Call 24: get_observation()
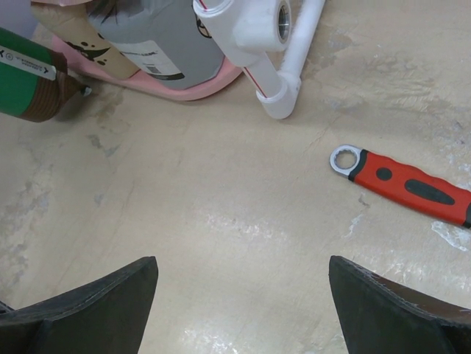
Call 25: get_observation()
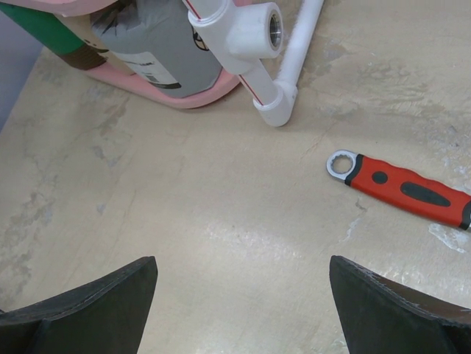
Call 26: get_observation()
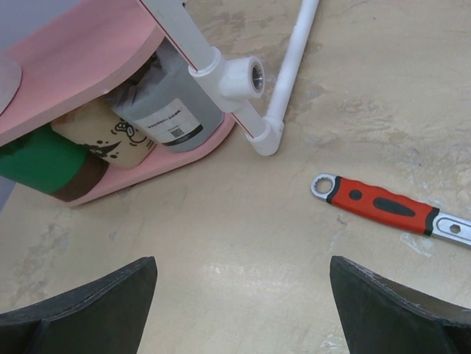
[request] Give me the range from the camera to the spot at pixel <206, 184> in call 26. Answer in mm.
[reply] 459 mm
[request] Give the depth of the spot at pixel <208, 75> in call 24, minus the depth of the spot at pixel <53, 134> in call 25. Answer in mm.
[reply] -177 mm
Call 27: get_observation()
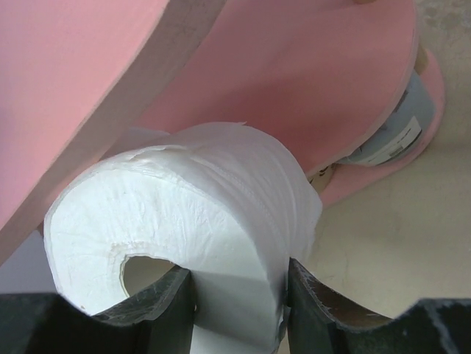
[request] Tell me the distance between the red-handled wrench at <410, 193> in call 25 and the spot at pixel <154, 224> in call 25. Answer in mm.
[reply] 291 mm
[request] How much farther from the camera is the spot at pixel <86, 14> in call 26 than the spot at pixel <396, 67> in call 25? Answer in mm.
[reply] 63 mm
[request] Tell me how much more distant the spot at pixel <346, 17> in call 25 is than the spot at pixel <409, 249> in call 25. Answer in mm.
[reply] 108 mm
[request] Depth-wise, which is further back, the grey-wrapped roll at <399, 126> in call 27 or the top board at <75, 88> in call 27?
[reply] The grey-wrapped roll
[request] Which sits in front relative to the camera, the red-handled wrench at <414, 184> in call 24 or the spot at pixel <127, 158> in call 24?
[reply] The red-handled wrench at <414, 184> in call 24
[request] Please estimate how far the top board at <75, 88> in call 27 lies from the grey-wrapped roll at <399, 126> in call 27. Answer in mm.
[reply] 236 mm
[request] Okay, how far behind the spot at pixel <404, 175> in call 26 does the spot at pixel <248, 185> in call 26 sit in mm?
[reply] 85 mm
